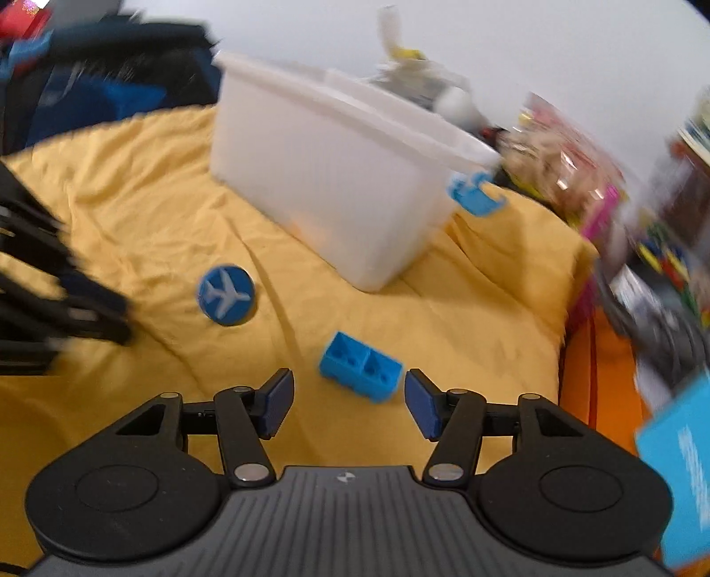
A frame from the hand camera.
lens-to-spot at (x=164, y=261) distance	22.1 centimeters
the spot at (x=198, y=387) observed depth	16.8 centimeters
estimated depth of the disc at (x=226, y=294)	20.8 centimeters
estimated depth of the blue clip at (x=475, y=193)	22.6 centimeters
